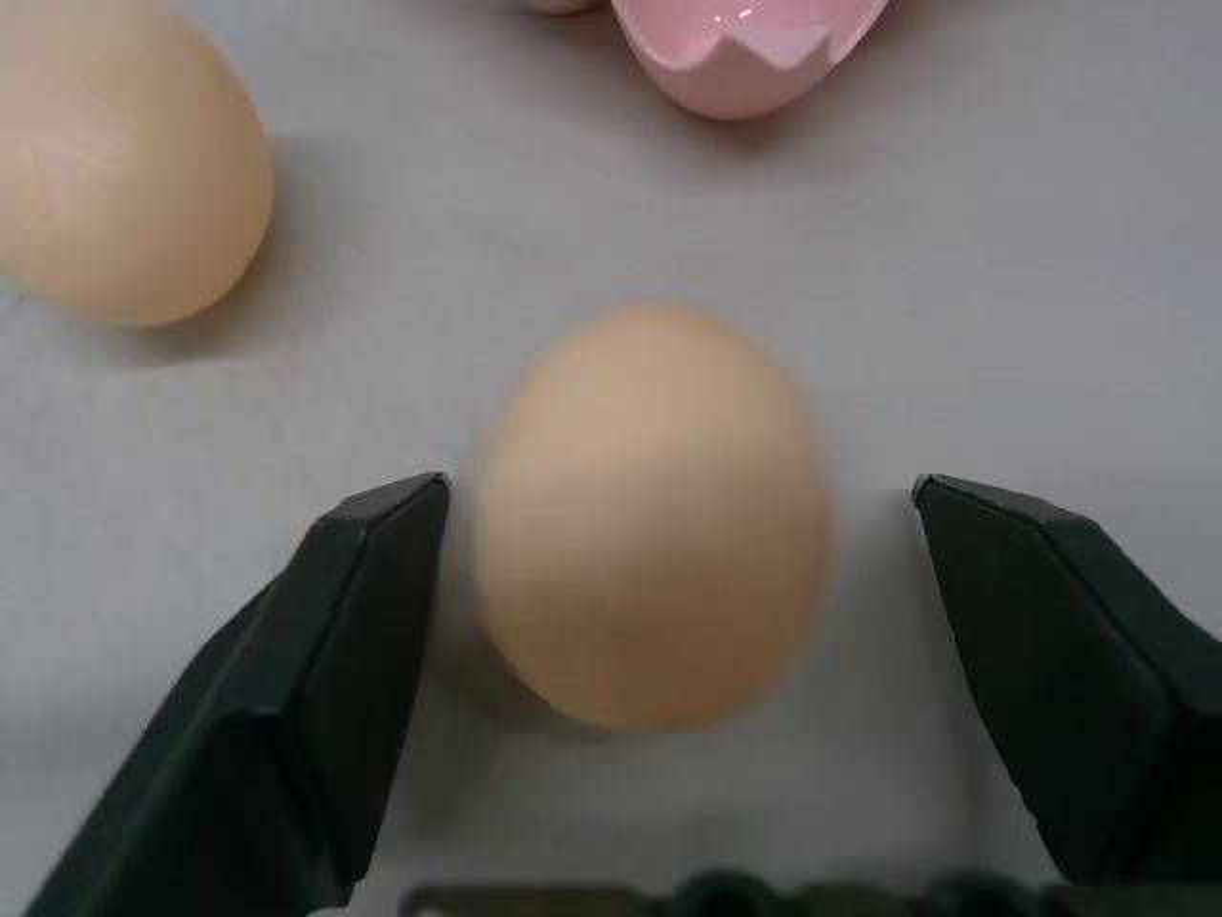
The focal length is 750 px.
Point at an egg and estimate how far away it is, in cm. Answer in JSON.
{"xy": [652, 526], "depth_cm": 7.7}
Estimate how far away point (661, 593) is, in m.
0.076
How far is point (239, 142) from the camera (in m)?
0.099
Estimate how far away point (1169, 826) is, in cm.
6.2
